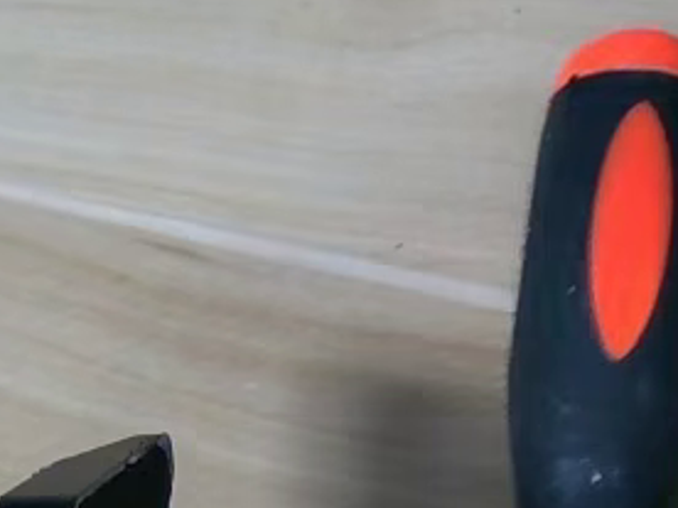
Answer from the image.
Q1. What is the distance between the camera and the spot at column 232, row 234?
A1. The spot at column 232, row 234 sits about 0.167 metres away.

Q2. Not the pixel distance, the real one: how far is the orange-and-black screwdriver @ column 617, row 381 from the spot at column 224, row 20?
A2. Just about 0.111 metres.

Q3. Now find how far the spot at column 644, row 195 is from the spot at column 232, row 234.
A3. roughly 0.072 metres

Q4. Distance of the spot at column 635, row 163 relative to the spot at column 492, row 55?
A4. Straight line: 0.053 metres.

Q5. Quick one: depth of the orange-and-black screwdriver @ column 617, row 381?
A5. That's 0.116 metres.

Q6. Of the spot at column 291, row 303 and the spot at column 455, row 499, which is a longer way from the camera?
A6. My answer is the spot at column 291, row 303.

Q7. what's the gap in depth from the spot at column 635, row 163 to the spot at column 224, row 20
A7. Roughly 0.066 metres farther from the camera.

Q8. Does the spot at column 492, row 55 or the spot at column 644, row 195 sit farther from the camera?
A8. It's the spot at column 492, row 55.

